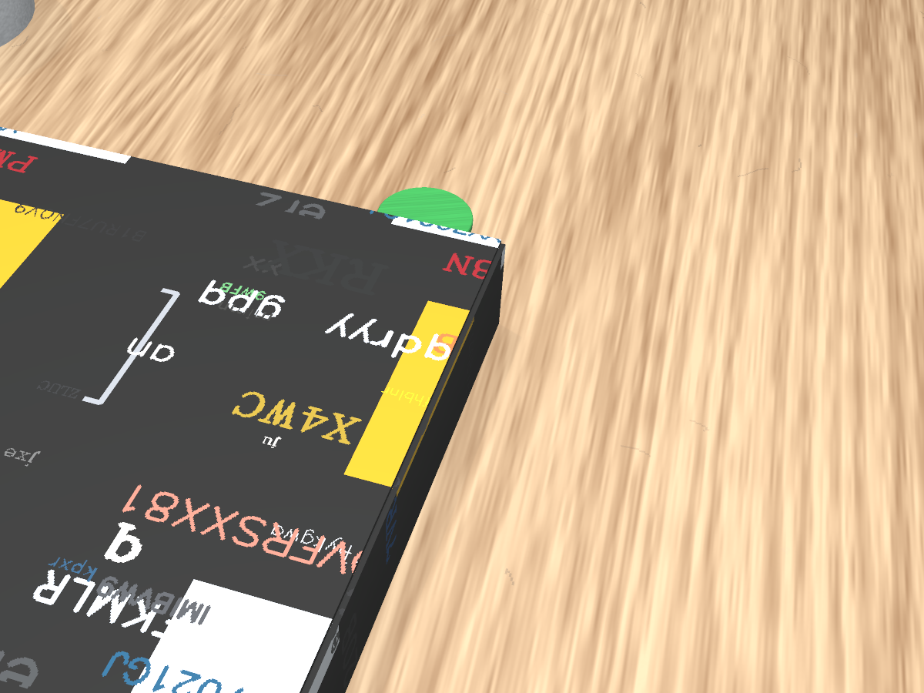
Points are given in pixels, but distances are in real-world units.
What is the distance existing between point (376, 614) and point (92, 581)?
0.050 meters

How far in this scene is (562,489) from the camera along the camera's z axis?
0.240 metres

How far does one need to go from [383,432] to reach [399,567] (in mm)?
26

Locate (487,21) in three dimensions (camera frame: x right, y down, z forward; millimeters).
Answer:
(7, -94, 363)

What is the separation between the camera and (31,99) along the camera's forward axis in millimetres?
325

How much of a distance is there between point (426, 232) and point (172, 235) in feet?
0.167

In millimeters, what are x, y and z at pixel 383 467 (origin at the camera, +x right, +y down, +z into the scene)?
(-13, 20, 212)

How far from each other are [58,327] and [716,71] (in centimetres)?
20.0

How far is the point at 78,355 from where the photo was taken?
22.8 cm

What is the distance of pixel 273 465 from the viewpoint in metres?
0.211

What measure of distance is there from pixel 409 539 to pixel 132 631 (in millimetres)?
59

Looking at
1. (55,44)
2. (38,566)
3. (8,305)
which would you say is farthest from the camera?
(55,44)

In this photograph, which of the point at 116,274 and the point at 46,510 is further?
the point at 116,274

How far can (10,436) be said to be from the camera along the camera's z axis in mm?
213

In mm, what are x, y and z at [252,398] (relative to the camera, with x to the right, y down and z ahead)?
(-37, 9, 222)

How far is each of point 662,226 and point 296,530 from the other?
135mm

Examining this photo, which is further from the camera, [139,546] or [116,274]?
[116,274]

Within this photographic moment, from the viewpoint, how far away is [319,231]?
25.6 cm

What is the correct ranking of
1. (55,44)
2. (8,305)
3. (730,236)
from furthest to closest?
(55,44) > (730,236) > (8,305)

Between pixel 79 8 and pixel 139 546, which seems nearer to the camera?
pixel 139 546

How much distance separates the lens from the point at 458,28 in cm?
35.9

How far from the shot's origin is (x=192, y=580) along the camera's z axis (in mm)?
194

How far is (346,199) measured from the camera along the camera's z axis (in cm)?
30.1
